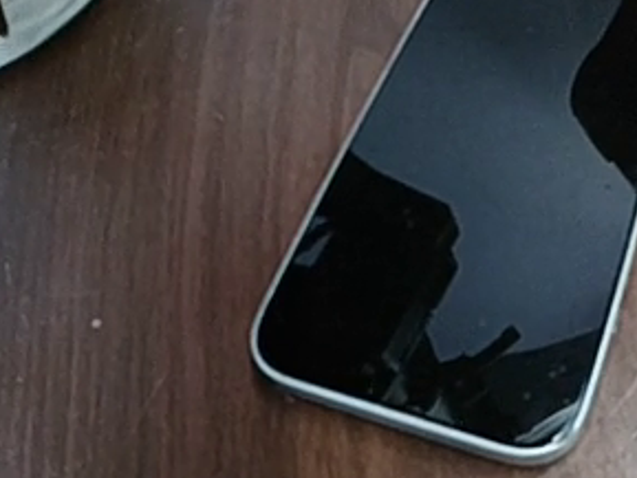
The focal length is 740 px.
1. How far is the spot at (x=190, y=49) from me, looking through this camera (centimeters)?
roughly 23.1 cm
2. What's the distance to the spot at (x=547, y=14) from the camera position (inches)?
roughly 7.5 in
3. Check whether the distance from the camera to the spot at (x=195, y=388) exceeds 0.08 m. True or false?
true
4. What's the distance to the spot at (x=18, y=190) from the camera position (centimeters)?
roughly 22.2 cm
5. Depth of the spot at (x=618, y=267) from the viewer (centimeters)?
roughly 14.6 cm
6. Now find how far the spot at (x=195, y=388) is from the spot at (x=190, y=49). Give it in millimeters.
roughly 116 mm
